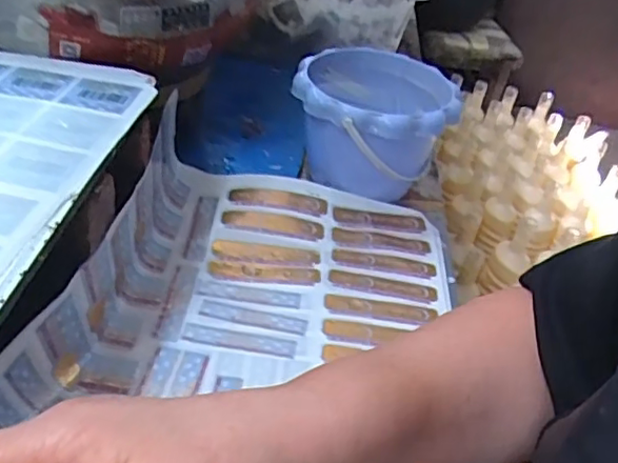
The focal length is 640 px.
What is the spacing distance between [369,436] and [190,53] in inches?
15.30

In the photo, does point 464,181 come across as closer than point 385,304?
No

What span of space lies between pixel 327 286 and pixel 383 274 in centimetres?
5.5

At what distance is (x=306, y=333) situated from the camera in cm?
48.4

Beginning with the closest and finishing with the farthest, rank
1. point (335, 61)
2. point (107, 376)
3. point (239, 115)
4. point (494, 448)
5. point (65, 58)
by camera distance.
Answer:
point (494, 448) < point (107, 376) < point (65, 58) < point (335, 61) < point (239, 115)

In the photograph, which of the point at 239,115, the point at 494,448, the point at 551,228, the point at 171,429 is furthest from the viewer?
the point at 551,228

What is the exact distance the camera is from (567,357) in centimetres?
32.1

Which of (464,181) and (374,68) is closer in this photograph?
(374,68)

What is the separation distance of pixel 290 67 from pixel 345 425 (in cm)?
67.5

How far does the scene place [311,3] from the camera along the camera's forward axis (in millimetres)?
780

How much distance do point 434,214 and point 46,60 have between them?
14.82 inches

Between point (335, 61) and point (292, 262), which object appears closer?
point (292, 262)

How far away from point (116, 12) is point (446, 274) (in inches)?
13.55

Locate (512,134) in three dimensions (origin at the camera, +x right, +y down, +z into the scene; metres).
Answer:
(0.516, -0.247, 1.637)

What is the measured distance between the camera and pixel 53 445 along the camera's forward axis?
0.680 ft

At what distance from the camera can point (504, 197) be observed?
1.381m

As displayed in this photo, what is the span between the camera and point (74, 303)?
404 millimetres

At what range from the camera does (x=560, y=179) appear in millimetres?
1544

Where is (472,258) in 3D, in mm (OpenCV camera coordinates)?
(274, 45, 1076)

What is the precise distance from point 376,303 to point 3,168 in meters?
0.292

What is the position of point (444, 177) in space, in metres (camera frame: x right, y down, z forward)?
(0.299, -0.119, 1.415)

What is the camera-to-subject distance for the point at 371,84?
2.121 ft

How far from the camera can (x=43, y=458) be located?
0.677ft
